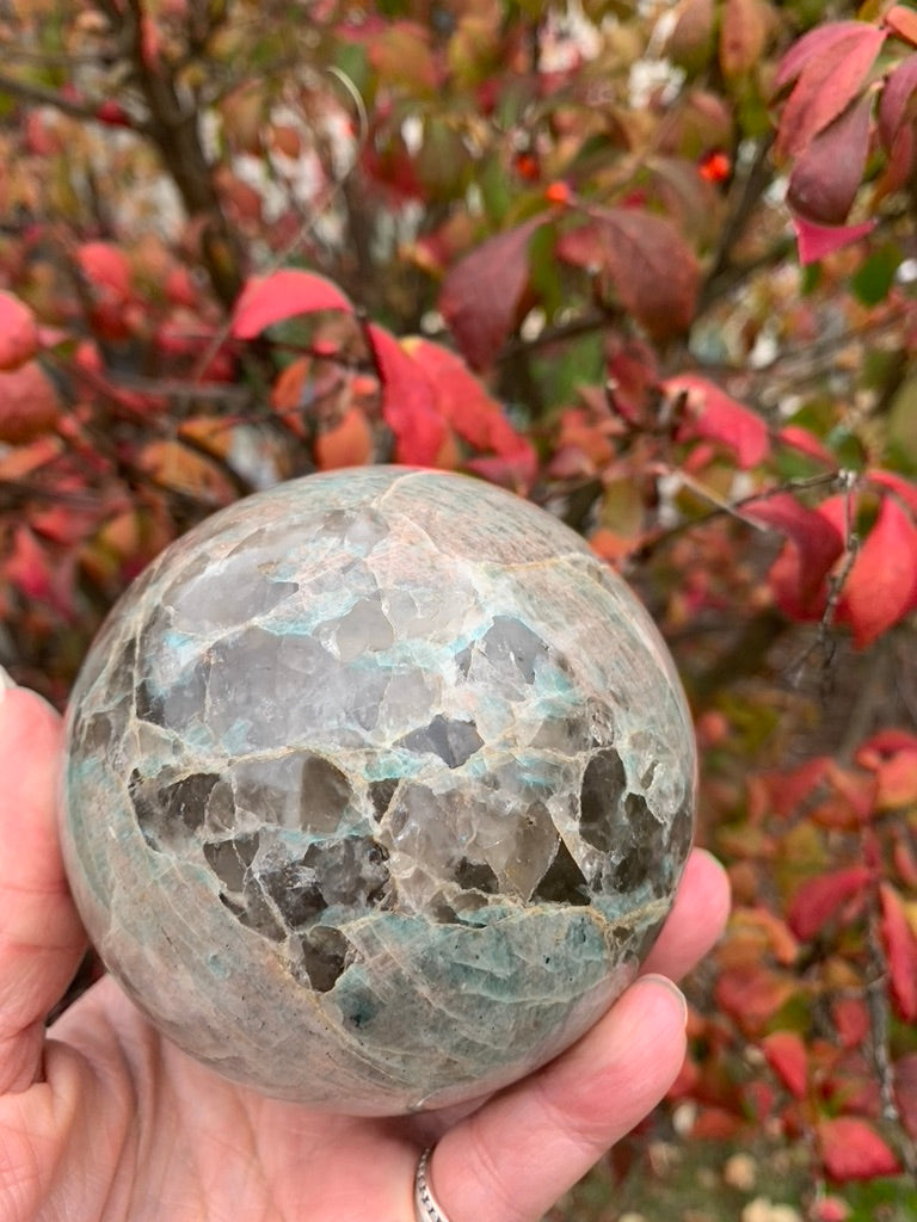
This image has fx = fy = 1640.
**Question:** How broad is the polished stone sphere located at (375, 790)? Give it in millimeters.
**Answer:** approx. 95 mm

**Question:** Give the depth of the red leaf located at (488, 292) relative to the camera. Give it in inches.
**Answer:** approx. 11.8 in

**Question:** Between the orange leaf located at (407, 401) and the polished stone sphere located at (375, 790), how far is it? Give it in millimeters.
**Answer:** approx. 82 mm

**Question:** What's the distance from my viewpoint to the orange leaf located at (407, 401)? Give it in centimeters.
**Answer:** approx. 29.1 cm

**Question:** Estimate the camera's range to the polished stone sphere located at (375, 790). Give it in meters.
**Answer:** approx. 0.238 m

